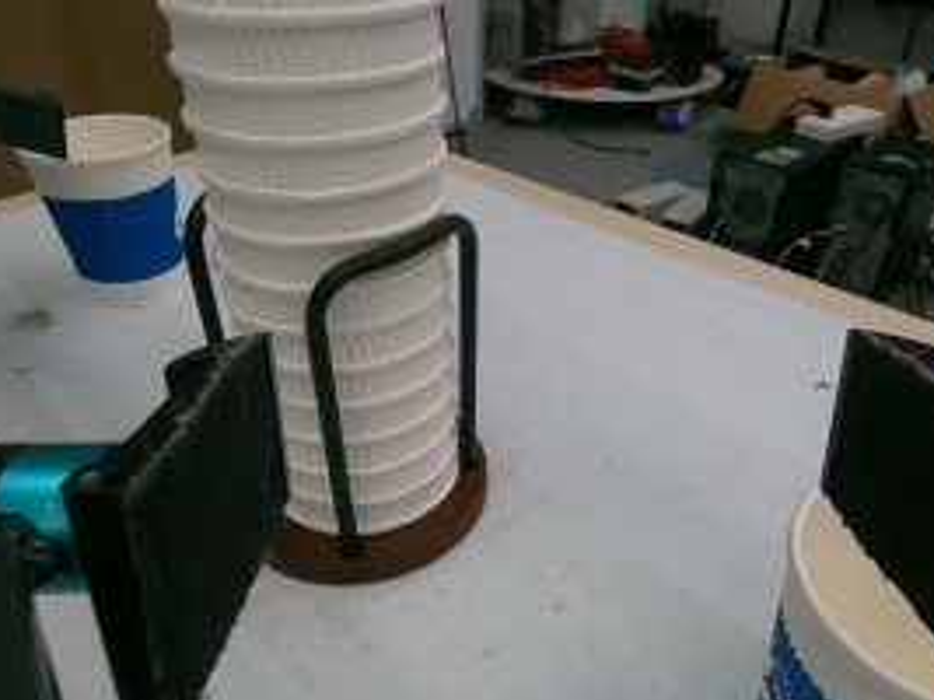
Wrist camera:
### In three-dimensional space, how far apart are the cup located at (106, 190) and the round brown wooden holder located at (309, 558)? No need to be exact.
about 258 mm

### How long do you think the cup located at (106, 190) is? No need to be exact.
about 113 mm

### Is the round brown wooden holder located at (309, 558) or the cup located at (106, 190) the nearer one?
the round brown wooden holder

